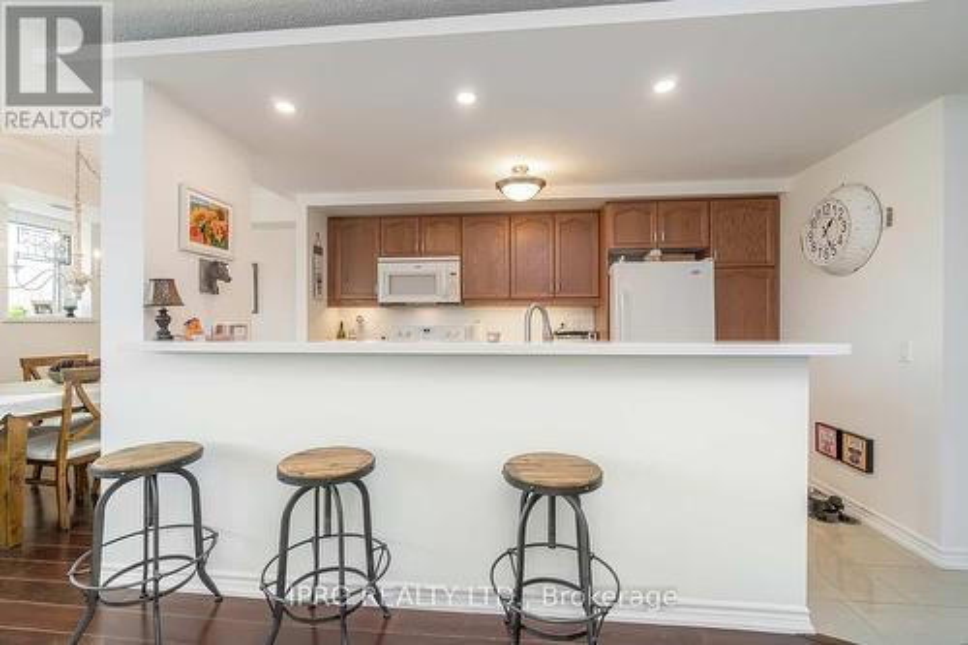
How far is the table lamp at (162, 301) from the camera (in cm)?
211.7
